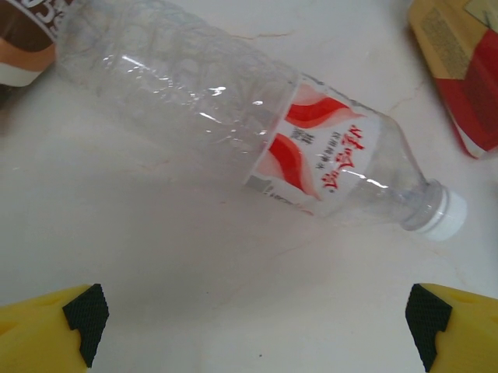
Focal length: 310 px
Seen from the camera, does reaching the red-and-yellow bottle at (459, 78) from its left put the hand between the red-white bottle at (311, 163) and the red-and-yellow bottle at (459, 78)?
Yes

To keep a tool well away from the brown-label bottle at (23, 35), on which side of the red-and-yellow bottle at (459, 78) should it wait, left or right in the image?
Right

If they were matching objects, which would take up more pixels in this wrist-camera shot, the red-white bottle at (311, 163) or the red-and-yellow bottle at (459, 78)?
The red-white bottle

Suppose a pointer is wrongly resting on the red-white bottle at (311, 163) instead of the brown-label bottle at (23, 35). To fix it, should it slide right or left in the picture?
Left

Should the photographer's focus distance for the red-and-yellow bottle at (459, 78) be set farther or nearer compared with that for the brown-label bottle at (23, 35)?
Farther

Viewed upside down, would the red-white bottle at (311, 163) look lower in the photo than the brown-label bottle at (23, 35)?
No

